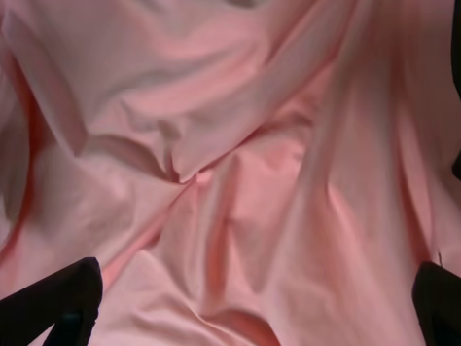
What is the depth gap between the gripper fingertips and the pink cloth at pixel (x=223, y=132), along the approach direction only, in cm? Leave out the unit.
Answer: 11.3
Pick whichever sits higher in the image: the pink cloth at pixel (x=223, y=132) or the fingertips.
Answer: the pink cloth at pixel (x=223, y=132)
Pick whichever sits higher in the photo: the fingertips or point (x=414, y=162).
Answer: point (x=414, y=162)
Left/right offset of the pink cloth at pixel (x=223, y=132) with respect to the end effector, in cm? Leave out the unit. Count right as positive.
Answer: -2.2
